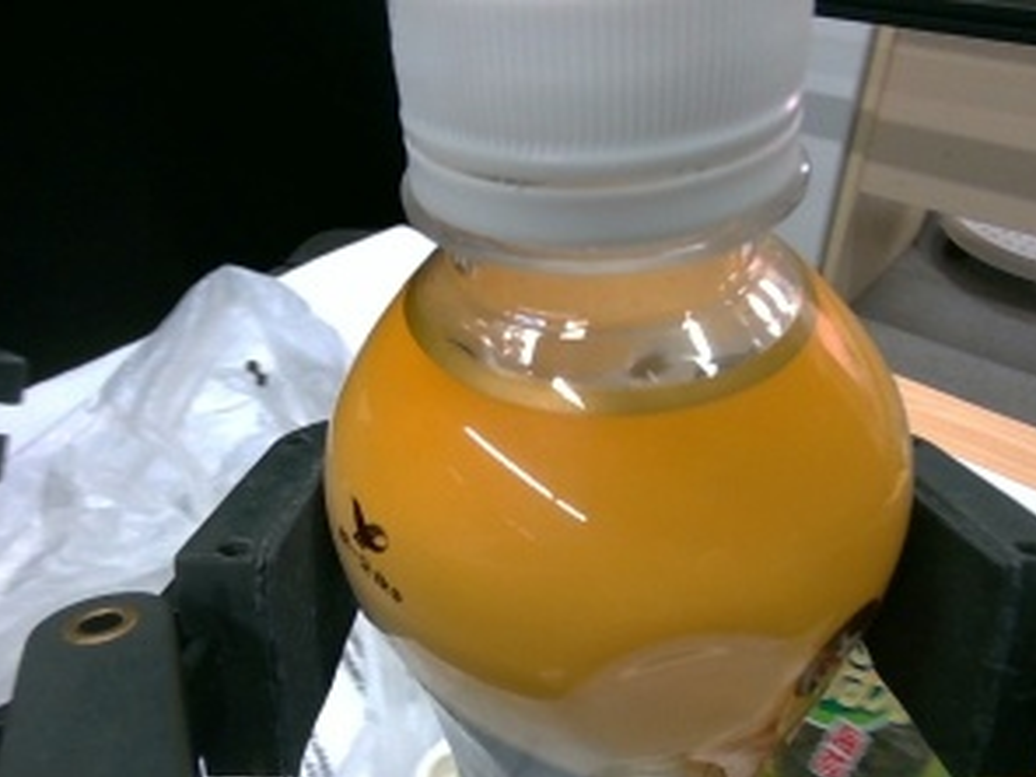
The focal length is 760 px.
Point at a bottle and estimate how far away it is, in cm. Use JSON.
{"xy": [621, 470], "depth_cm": 6.2}
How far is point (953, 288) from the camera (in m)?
1.718
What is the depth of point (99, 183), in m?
1.202
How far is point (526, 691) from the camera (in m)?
0.067
